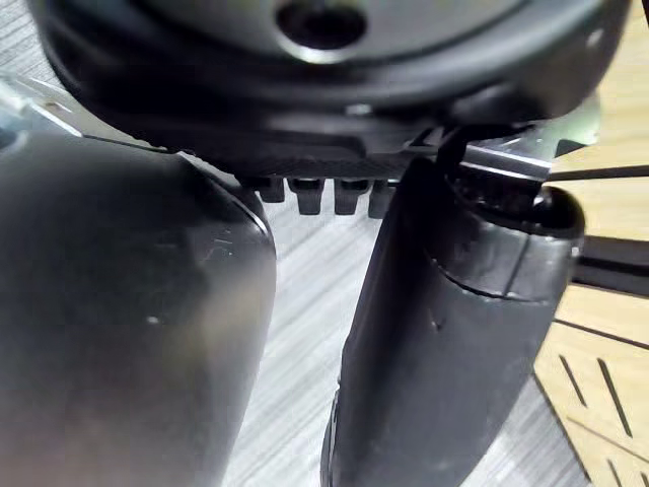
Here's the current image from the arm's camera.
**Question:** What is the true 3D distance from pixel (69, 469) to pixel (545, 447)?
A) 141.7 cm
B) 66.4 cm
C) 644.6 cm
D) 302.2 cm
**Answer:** A) 141.7 cm

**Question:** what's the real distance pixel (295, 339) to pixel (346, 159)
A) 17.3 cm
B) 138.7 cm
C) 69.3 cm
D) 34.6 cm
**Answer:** C) 69.3 cm

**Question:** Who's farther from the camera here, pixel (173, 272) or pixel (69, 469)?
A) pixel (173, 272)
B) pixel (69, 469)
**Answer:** A) pixel (173, 272)

